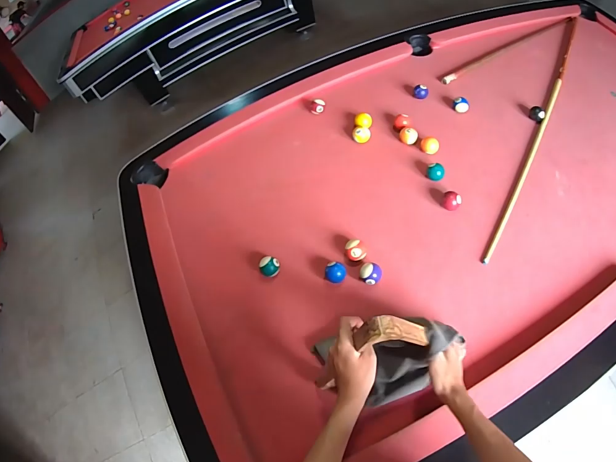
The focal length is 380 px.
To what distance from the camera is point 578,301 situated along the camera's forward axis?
25.80 inches

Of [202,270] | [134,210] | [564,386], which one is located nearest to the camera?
[564,386]

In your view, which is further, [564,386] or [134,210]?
[134,210]

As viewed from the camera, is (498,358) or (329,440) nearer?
(329,440)

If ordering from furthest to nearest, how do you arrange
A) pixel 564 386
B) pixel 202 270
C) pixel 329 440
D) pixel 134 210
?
pixel 134 210, pixel 202 270, pixel 564 386, pixel 329 440

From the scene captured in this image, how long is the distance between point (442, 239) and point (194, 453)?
69.7 cm

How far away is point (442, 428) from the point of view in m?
0.582

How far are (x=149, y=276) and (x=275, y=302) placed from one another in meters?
0.346

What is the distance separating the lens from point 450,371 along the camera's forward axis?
1.757 ft

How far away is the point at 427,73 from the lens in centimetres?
108.8

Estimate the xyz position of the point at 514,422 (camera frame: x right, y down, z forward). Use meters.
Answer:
(0.362, 0.331, 0.533)

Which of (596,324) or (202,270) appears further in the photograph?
(202,270)

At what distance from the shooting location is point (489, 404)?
57.3 cm

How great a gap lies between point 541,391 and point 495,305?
20.4 centimetres

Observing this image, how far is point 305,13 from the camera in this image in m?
2.494

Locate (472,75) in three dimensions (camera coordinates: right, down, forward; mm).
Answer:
(493, -507, 1040)

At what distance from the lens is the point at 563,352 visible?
0.589 meters

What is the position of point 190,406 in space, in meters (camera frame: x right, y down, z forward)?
(-0.254, 0.353, 0.702)

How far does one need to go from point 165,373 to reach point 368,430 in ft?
1.482

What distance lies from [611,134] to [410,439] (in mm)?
1031

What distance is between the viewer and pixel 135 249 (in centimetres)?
95.1

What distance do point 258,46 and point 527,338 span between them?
262.0 cm

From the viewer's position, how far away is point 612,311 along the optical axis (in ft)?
1.939
